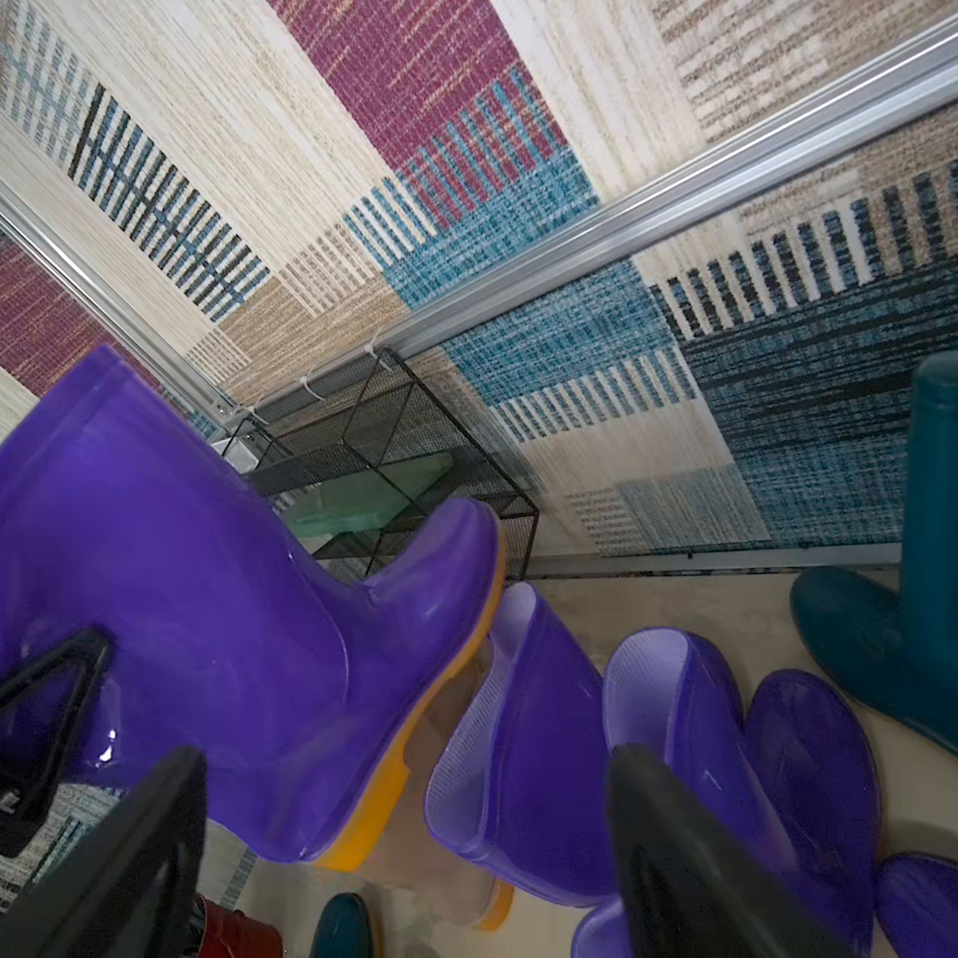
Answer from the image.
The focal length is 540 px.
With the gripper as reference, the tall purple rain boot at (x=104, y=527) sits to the left.
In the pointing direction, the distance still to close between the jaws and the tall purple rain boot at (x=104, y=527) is 15.1 cm.
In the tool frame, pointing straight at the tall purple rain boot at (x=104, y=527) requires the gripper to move down.
